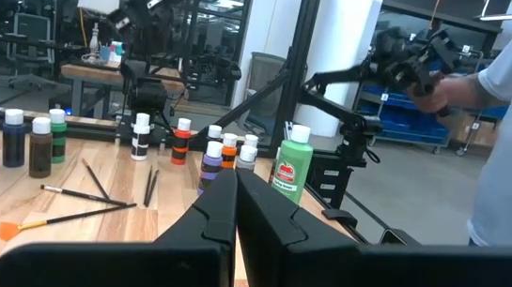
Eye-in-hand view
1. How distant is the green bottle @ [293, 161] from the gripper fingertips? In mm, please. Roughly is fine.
~376 mm.
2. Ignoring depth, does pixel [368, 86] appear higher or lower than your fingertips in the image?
Higher.
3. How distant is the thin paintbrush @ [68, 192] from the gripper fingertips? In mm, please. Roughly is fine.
~450 mm.
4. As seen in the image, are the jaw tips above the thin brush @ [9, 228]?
Yes.
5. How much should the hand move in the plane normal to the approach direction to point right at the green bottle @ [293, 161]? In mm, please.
112 mm right, then 154 mm down.
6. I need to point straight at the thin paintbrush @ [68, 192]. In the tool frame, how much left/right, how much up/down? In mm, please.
241 mm left, then 207 mm down.
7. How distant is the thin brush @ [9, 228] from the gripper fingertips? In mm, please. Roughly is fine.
~392 mm.
